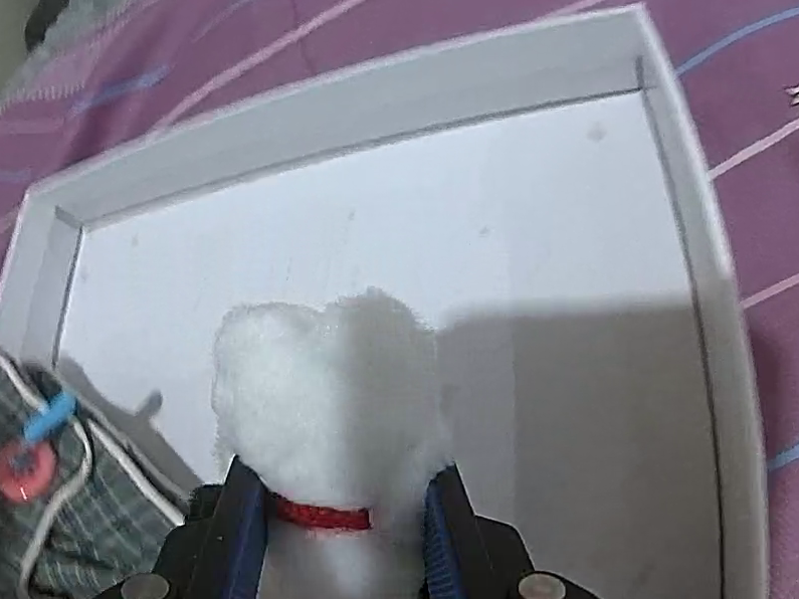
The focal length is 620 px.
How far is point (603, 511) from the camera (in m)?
0.144
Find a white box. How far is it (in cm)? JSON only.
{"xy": [518, 180], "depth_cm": 19.3}
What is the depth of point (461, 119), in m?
0.206
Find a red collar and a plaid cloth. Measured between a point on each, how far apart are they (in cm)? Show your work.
Red collar: at (312, 516), depth ≈ 10.4 cm
Plaid cloth: at (105, 534), depth ≈ 17.9 cm
Offset in the image plane ≈ 7.9 cm
Depth offset = 17.9 - 10.4 = 7.5 cm
Total distance = sqrt(offset in the image plane^2 + depth offset^2) = sqrt(7.9^2 + 7.5^2) = 10.9 cm
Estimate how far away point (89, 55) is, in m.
0.322
